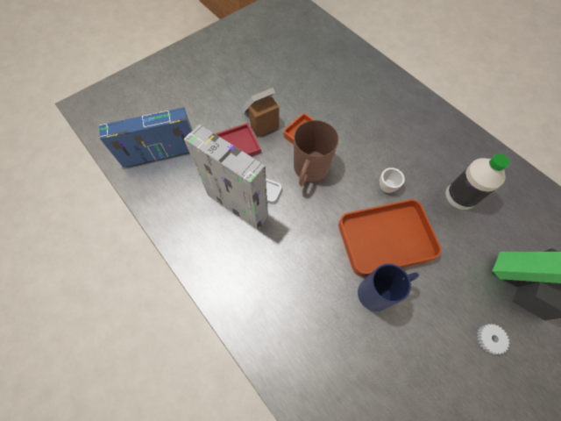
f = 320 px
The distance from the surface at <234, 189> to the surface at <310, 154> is 10.5 inches.
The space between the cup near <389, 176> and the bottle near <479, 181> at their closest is 4.2 inches.
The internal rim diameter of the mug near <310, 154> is 3.5 inches.
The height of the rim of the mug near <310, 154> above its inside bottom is 4.1 inches.
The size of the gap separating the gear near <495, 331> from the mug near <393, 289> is 6.1 inches.
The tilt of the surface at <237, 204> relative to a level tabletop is 90 deg.
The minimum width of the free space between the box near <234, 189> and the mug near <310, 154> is 3.3 inches.
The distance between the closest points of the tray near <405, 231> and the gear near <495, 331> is 5.8 inches.
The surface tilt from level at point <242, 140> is 0 deg.
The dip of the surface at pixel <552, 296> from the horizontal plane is 0 deg.
